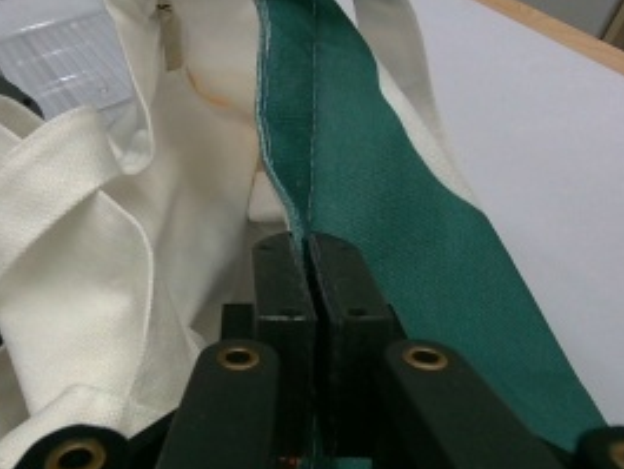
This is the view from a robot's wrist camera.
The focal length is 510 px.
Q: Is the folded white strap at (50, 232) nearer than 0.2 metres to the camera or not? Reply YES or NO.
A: YES
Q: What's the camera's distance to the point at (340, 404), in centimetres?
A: about 7.9 centimetres
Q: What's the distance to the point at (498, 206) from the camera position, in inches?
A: about 13.9 inches
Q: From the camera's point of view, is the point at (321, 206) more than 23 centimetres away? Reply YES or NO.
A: NO
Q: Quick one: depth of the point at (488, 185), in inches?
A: about 14.3 inches
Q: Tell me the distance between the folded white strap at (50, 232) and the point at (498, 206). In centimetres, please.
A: about 28.6 centimetres
